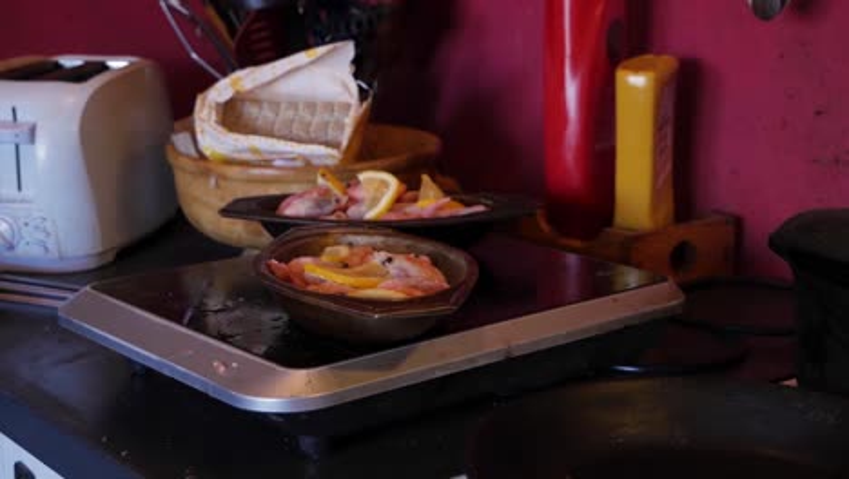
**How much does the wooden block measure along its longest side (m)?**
0.18 m

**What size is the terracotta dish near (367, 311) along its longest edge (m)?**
0.14 m

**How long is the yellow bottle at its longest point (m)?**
0.14 m

